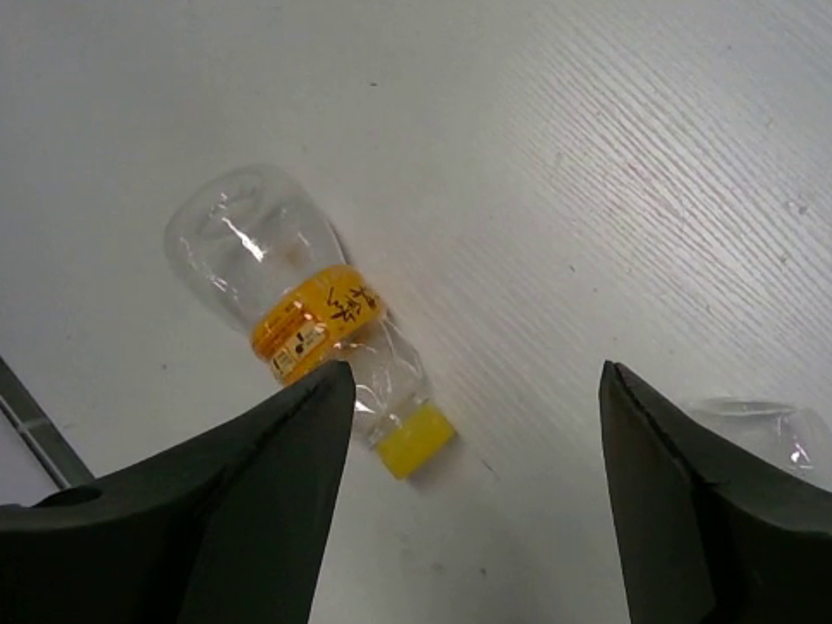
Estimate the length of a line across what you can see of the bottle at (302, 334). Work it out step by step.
Real size ≈ 5.2 cm
Endpoints: (270, 367), (361, 278)
Apparent size = √((361 − 270)² + (367 − 278)²) = 127 px
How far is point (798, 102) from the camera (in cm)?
29.2
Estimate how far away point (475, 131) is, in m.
0.318
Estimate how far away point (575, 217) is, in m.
0.306
